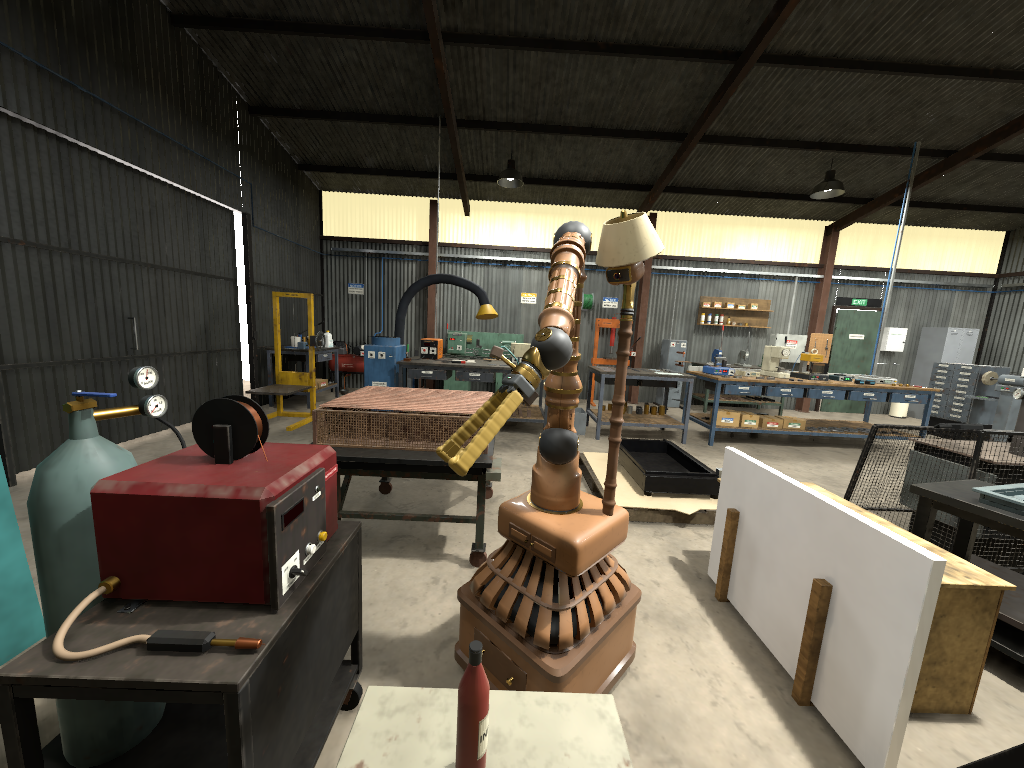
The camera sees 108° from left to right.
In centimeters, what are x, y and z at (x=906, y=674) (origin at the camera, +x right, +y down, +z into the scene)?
(114.8, 84.5, 108.5)

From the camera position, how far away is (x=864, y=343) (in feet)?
24.202

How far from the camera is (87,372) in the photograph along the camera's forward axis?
11.077 feet

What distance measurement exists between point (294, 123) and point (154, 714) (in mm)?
6628

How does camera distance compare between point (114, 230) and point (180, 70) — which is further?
point (180, 70)

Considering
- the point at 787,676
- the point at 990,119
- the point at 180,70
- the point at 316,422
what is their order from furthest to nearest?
the point at 990,119, the point at 180,70, the point at 316,422, the point at 787,676

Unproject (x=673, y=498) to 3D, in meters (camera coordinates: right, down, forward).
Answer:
(1.231, 0.872, 2.841)

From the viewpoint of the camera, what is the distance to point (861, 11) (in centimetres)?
351.3

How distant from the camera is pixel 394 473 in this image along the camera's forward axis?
201.5 centimetres

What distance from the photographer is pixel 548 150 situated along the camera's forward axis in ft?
18.310

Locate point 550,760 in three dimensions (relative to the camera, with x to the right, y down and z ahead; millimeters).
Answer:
(48, 465, 461)

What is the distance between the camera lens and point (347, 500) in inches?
110.73

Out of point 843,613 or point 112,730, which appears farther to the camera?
point 843,613

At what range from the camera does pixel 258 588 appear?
2.747 ft

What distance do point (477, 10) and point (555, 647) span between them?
5.182m

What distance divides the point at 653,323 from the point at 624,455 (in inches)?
189.51

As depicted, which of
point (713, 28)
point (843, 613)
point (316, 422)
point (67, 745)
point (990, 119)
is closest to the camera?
point (67, 745)

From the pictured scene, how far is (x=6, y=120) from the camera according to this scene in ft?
9.020

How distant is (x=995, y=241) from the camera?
721.0 centimetres

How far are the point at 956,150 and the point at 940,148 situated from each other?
0.223m

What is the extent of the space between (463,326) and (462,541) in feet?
17.911

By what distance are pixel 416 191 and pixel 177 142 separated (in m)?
3.546

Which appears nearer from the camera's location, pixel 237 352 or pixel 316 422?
pixel 316 422
